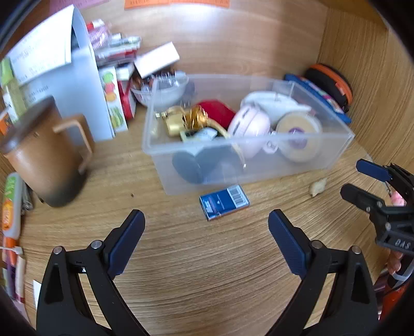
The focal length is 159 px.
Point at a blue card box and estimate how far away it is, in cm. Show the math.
Location: (223, 202)
Opposite edges: (220, 190), (228, 214)
Size in pixels = √((228 - 220)² + (214 - 190)²) = 25 px
Real size ≈ 2.6 cm
Depth = focal length · real size / size in pixels = 159 · 2.6 / 25 = 16.5 cm
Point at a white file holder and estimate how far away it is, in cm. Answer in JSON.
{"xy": [85, 85], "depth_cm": 15.0}
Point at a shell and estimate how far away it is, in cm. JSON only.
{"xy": [319, 187], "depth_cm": 17.3}
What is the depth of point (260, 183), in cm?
18.5
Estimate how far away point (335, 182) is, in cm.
19.1
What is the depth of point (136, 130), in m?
0.237
